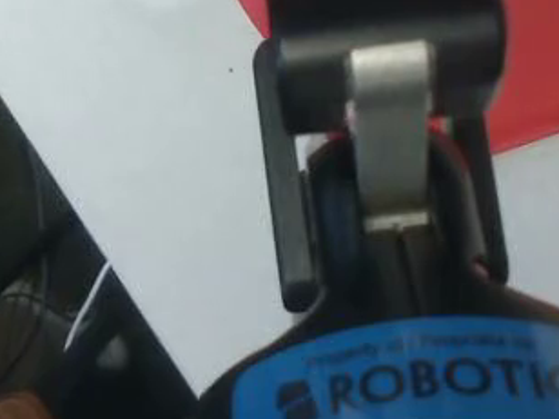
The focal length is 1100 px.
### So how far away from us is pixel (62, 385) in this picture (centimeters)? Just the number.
97.4

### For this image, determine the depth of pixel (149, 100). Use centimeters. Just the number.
63.8

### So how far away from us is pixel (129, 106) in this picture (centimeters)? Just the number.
64.5

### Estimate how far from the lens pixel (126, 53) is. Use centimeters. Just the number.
62.6

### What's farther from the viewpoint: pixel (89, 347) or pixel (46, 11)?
pixel (89, 347)

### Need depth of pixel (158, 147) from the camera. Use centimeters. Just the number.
65.4

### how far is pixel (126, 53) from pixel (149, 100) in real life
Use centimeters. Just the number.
3.1

